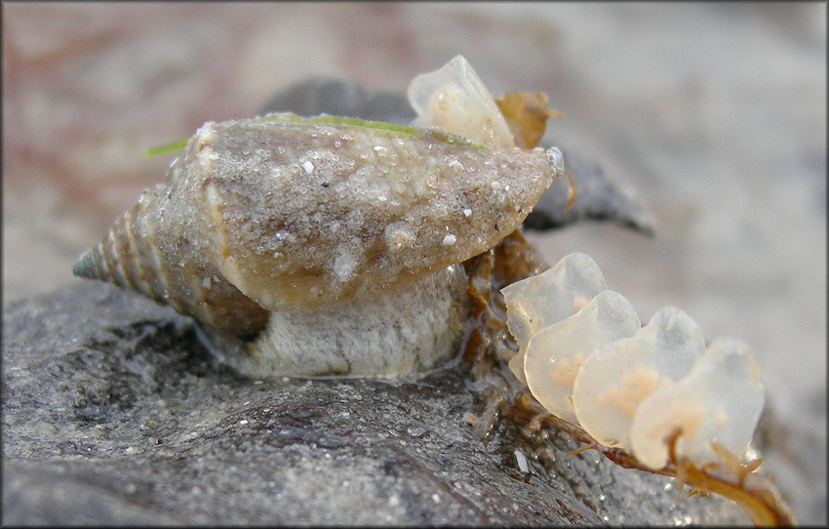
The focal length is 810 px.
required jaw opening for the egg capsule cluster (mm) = 11
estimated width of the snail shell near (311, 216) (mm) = 16
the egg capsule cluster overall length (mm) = 22
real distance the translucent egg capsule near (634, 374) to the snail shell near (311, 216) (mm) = 28
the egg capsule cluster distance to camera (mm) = 61
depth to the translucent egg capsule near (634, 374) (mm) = 61
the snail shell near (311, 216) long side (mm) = 41
